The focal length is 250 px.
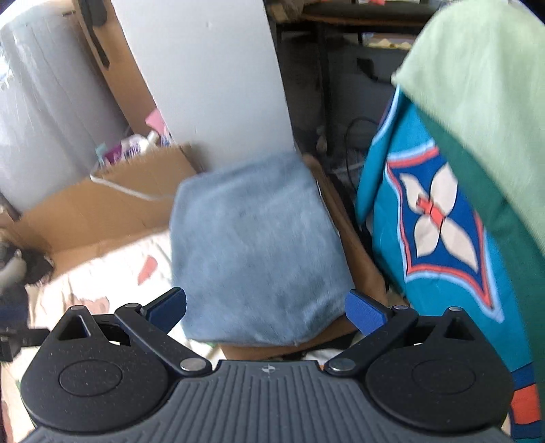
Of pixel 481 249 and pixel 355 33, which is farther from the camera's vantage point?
pixel 355 33

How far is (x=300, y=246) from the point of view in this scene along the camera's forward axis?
1.118 ft

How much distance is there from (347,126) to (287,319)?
540 mm

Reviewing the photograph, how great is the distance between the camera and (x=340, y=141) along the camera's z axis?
0.661 m

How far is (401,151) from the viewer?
0.264 meters

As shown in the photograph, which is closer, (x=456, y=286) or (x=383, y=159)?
(x=456, y=286)

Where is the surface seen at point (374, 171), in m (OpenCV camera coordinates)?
(0.147, -0.089, 0.331)

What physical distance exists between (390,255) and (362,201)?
0.104 metres

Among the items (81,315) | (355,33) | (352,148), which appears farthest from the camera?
(352,148)

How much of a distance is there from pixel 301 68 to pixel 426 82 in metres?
0.519

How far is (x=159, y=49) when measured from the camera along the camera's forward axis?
313 millimetres

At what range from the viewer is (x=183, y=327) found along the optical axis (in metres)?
0.325

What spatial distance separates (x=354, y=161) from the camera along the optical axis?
2.093 ft

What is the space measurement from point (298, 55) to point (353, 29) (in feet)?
0.550

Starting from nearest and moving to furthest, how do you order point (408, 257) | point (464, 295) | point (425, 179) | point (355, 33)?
point (464, 295) → point (425, 179) → point (408, 257) → point (355, 33)

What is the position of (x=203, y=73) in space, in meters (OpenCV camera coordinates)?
(-0.114, -0.276, 0.365)

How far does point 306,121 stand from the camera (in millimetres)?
721

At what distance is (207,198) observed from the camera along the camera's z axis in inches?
16.02

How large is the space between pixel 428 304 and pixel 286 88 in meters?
0.666

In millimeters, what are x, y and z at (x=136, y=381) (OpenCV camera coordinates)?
(-32, 35, 47)

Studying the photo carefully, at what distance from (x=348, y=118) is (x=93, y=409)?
71.5 cm

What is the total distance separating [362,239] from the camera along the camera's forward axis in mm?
435

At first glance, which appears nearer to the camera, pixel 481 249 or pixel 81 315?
pixel 81 315
